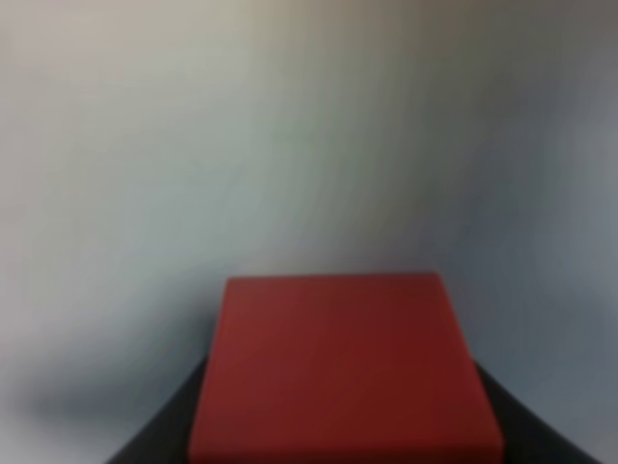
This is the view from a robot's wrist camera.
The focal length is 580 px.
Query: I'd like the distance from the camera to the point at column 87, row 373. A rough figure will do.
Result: It's roughly 13 cm from the lens.
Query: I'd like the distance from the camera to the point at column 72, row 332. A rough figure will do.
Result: It's roughly 12 cm from the lens.
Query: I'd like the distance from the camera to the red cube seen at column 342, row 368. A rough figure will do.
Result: It's roughly 10 cm from the lens.
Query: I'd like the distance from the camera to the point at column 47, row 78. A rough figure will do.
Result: It's roughly 10 cm from the lens.
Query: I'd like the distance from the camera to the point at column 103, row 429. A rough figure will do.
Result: It's roughly 10 cm from the lens.
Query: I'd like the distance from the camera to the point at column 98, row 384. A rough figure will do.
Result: It's roughly 10 cm from the lens.
